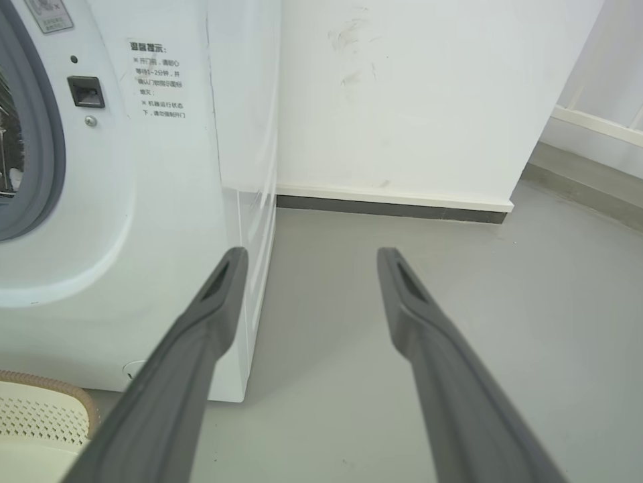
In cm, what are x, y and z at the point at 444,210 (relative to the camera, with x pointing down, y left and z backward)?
(-9.2, -35.7, -97.7)

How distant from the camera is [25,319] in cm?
37.7

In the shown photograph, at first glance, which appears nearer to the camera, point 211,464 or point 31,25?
point 31,25

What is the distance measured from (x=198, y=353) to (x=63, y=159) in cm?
29.4

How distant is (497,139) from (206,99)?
2.717 ft

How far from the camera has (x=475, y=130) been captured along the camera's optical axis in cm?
83.1

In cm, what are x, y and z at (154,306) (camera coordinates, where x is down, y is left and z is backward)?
(7.2, 18.7, -35.9)

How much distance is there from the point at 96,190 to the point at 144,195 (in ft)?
0.200

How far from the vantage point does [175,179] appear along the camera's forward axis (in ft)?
0.848

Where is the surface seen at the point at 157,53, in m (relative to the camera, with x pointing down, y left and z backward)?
(-0.120, 0.105, -0.201)

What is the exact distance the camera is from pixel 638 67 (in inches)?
42.65

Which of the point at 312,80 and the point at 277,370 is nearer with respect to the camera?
the point at 277,370

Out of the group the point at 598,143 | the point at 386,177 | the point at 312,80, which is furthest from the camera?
the point at 598,143

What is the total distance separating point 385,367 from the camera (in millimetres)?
617

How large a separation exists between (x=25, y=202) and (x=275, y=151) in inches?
19.92

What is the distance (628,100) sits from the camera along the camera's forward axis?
1144 mm

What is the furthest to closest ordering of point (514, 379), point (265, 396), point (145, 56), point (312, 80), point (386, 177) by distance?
point (386, 177), point (312, 80), point (514, 379), point (265, 396), point (145, 56)

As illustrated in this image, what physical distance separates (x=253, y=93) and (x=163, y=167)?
0.185m

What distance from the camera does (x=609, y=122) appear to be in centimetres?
119.9

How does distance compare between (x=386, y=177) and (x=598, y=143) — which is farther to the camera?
(x=598, y=143)

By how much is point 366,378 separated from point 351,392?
1.56 inches

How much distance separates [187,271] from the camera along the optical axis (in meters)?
0.325

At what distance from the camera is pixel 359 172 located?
915 mm
